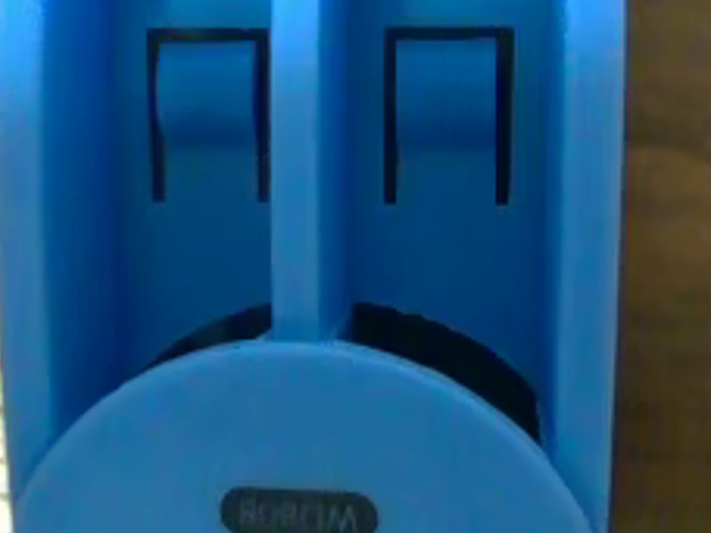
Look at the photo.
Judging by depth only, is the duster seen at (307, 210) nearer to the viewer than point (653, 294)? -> yes
